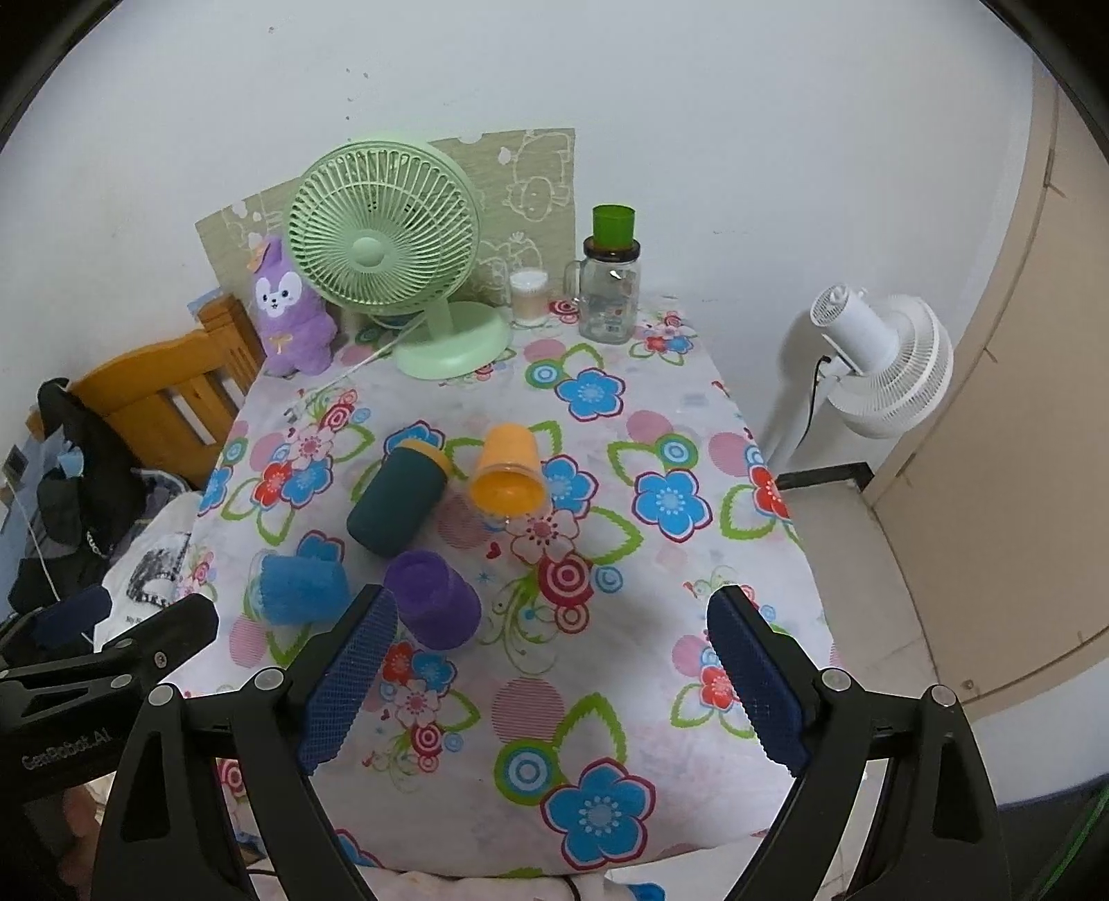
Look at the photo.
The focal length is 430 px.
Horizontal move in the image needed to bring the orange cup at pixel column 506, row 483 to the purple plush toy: left.
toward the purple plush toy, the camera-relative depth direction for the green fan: farther
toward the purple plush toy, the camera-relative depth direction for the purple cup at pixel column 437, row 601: farther
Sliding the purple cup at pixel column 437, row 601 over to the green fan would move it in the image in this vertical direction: up.
